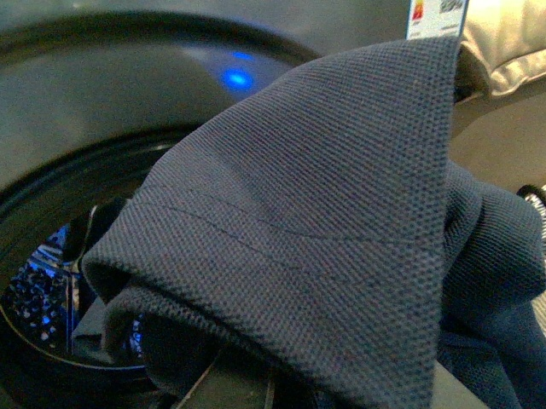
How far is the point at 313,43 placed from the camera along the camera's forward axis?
0.23m

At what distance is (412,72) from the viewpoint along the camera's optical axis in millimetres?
64

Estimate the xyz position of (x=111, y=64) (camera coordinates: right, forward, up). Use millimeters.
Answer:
(-92, 192, 82)

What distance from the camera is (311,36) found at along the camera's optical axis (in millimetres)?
227

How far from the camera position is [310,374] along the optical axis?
0.05m

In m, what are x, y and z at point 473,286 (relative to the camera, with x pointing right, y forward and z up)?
(0.058, 0.097, -0.022)

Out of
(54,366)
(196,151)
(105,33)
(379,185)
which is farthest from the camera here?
(54,366)

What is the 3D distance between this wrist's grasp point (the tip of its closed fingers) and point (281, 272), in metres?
0.04

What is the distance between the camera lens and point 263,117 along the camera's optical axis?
0.258 ft

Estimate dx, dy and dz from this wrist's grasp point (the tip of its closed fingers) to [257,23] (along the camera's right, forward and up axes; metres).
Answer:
(-0.020, 0.107, 0.133)

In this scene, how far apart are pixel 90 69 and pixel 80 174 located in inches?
2.83

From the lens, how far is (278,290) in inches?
2.38

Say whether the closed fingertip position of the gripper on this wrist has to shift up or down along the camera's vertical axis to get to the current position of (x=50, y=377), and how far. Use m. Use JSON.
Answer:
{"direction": "down", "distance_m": 0.201}

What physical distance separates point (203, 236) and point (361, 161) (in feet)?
0.11

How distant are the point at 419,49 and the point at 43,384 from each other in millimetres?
544

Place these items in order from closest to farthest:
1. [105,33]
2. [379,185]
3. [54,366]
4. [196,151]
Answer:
[379,185]
[196,151]
[105,33]
[54,366]

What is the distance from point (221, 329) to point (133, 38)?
0.614 feet

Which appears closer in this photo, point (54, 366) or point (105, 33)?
point (105, 33)

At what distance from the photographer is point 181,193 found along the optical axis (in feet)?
0.24

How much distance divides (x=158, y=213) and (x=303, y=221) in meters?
0.03

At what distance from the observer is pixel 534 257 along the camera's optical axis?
9.0 cm

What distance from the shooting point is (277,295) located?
0.197 ft

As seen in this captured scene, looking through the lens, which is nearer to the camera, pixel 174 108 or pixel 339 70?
pixel 339 70

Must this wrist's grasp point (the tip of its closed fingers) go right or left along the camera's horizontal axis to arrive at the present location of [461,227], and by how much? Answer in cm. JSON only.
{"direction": "right", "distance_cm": 4.3}

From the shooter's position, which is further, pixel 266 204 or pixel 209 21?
pixel 209 21

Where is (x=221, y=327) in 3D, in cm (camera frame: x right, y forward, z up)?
(-0.9, 6.0, -2.1)
